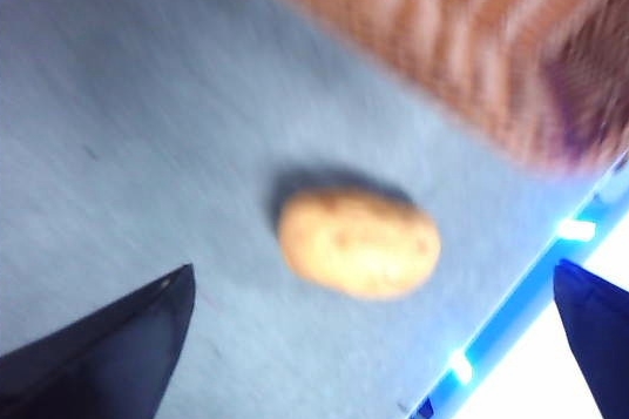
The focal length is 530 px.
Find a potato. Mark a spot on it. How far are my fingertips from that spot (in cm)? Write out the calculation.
Where the fingertips would meet: pixel (375, 279), depth ≈ 13.3 cm
Potato: pixel (358, 243), depth ≈ 28.8 cm
Forward = object depth − fingertip depth = 28.8 − 13.3 = 15.5 cm
Right of the fingertips ≈ -0.9 cm
Down from the fingertips ≈ 1.2 cm
Straight-line distance = √(forward² + right² + down²) = √(15.5² + (-0.9)² + 1.2²) = 15.6 cm
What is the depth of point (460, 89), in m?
0.223
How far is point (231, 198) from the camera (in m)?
0.325
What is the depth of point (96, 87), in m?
0.312
